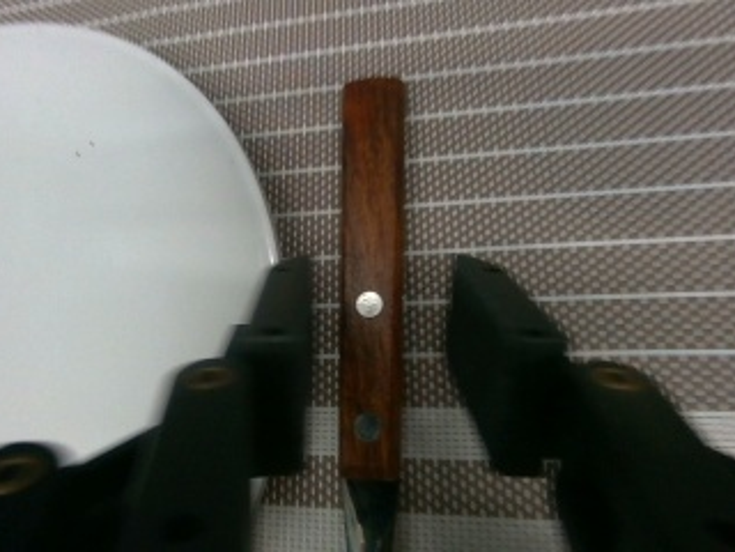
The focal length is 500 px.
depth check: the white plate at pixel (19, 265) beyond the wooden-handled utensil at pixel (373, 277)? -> yes
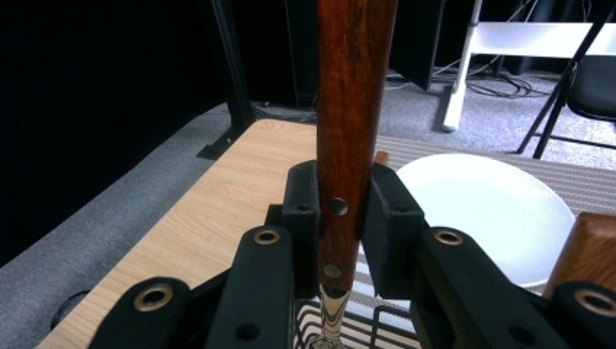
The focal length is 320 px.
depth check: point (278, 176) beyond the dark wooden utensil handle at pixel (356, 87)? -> yes
